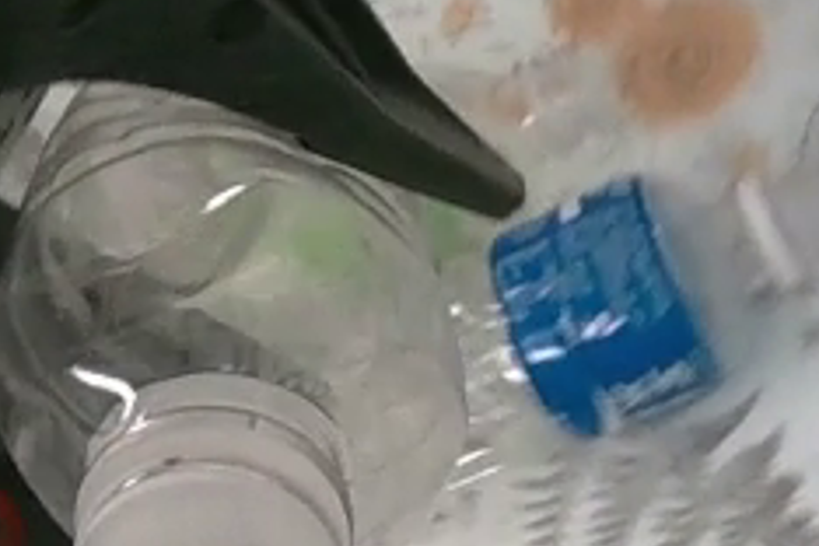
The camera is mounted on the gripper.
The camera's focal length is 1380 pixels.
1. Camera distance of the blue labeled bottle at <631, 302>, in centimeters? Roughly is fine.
36
